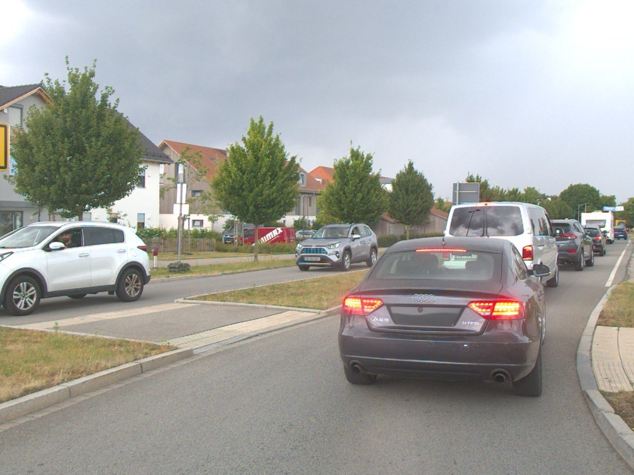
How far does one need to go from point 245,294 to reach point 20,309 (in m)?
4.86

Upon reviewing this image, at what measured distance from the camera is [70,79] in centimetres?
2283

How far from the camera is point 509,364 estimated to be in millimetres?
5304

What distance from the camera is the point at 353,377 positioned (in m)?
6.14

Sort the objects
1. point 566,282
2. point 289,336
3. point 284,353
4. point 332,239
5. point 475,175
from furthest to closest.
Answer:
point 475,175
point 332,239
point 566,282
point 289,336
point 284,353

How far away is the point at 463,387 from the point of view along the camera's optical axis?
20.5 ft

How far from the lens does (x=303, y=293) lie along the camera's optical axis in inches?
587

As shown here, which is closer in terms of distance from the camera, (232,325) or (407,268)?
(407,268)

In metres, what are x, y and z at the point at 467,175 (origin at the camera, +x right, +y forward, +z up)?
(17.08, 76.31, 6.76)

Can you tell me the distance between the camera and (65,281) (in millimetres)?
12459

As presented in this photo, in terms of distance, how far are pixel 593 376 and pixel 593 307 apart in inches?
243

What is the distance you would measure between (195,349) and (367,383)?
3.30m

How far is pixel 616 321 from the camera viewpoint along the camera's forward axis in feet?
33.3

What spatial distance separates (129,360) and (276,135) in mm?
26991

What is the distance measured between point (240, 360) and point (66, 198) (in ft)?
52.4

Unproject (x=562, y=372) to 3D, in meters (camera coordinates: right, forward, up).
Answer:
(2.59, 7.10, -1.36)

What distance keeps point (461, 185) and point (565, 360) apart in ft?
190

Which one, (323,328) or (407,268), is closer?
(407,268)

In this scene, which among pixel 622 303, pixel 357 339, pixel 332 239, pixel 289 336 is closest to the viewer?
pixel 357 339

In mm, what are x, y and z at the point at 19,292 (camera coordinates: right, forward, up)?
(-5250, 11551, -928)

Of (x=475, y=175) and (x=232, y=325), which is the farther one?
(x=475, y=175)

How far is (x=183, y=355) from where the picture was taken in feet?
25.8

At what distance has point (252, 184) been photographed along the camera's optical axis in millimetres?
32149
